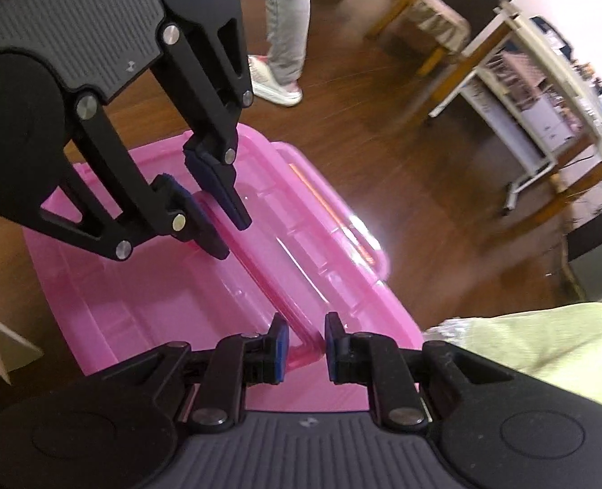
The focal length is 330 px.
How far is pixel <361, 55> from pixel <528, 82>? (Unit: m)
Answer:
roughly 1.504 meters
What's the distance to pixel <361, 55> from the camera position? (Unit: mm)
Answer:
1465 millimeters from the camera.
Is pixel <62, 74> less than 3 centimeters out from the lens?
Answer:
No.
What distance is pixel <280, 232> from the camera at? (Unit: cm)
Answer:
18.7 centimeters, roughly.
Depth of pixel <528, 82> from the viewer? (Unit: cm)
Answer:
Estimated at 188.1 centimeters.
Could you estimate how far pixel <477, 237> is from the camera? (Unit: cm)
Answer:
Close to 118.6 centimeters.
